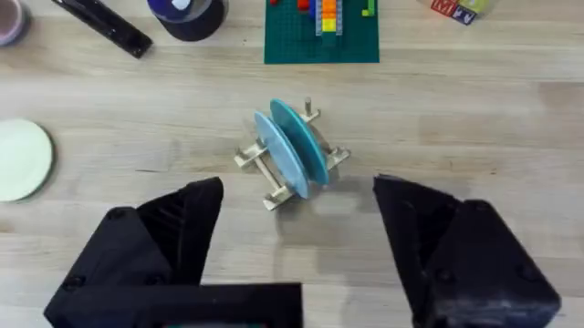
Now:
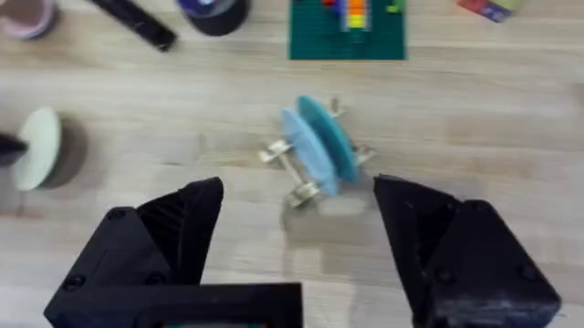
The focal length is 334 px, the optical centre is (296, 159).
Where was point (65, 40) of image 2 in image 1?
[37, 47]
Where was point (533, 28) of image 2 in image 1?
[500, 30]
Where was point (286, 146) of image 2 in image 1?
[260, 149]
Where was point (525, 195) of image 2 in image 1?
[496, 193]
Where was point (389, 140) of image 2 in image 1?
[363, 142]
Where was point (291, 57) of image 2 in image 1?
[265, 62]
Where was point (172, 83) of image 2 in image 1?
[146, 89]
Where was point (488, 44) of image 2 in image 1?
[457, 46]
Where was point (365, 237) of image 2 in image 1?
[341, 239]
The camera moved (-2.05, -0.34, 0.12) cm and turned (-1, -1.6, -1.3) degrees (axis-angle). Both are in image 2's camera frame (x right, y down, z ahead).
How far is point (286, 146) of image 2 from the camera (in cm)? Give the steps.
In image 1: (260, 149)
Lens distortion: small
Without the rotation = (260, 149) rotated by (1, 1.6, 1.3) degrees = (270, 142)
Shift in x = 270 - 286 = -16 px
Pixels from centre = 270 - 296 = -26 px
Depth = (focal length * move right - pixels from centre * move ahead) / shift = (334 * (-2.05) - (-26) * 0.12) / (-16) = (-684.7 - (-3.12)) / (-16) = -681.58 / (-16) = 42.6 cm
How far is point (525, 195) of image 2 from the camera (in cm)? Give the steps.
In image 1: (496, 193)
Lens distortion: small
Without the rotation = (496, 193) rotated by (1, 1.6, 1.3) degrees = (508, 192)
Shift in x = 508 - 525 = -17 px
Pixels from centre = 508 - 296 = 212 px
Depth = (focal length * move right - pixels from centre * move ahead) / shift = (334 * (-2.05) - 212 * 0.12) / (-17) = (-684.7 - 25.44) / (-17) = -710.14 / (-17) = 41.8 cm
